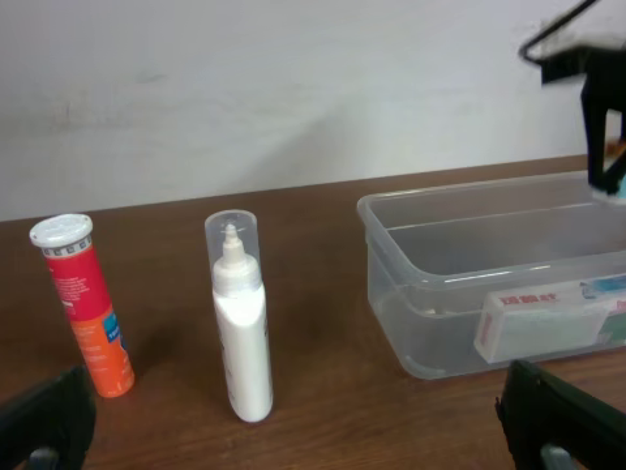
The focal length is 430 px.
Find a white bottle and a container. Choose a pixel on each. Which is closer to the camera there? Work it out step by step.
White bottle: at (238, 280), depth ≈ 23.9 cm
Container: at (470, 240), depth ≈ 40.0 cm
Compare the depths: 23.9 < 40.0
Closer to the camera: white bottle
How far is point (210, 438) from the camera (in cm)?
28.1
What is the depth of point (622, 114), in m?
0.314
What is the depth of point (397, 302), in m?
0.310
